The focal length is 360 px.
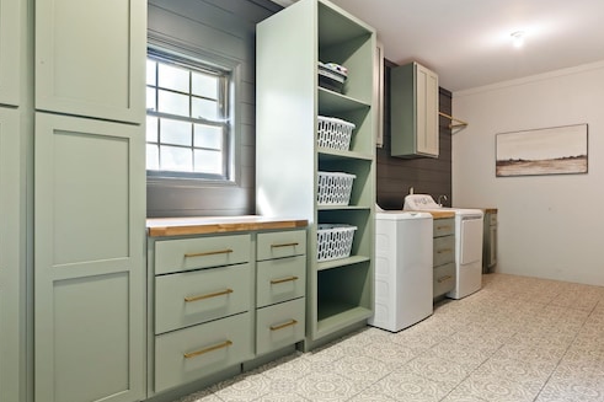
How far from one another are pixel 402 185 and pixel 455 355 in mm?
2319

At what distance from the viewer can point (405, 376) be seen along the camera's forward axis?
2.02 metres

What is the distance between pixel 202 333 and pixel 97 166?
0.91 metres

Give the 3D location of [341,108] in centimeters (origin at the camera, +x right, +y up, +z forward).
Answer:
(30, 71, 283)

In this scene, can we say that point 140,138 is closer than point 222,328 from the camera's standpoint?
Yes

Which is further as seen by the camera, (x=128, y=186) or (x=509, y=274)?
(x=509, y=274)

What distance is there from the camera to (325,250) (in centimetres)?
248

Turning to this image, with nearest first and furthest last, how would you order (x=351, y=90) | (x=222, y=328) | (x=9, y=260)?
(x=9, y=260), (x=222, y=328), (x=351, y=90)

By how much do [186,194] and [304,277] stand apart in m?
0.91

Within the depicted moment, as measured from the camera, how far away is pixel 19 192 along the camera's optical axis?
122 centimetres

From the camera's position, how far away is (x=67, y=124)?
4.35 ft

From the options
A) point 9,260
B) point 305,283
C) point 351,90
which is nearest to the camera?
point 9,260

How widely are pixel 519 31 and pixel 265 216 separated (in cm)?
294

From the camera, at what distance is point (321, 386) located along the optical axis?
188cm

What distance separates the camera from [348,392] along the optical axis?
1.83 m

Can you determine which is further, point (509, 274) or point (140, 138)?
point (509, 274)

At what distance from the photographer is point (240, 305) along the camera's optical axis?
190 centimetres

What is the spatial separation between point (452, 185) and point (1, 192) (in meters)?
5.23

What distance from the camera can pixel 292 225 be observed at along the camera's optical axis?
216 centimetres

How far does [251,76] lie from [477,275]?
3.10m

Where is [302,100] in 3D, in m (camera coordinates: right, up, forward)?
(-0.01, 0.64, 2.29)

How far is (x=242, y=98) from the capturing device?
257 centimetres

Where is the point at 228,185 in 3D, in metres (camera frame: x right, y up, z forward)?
(-0.51, 0.11, 2.48)
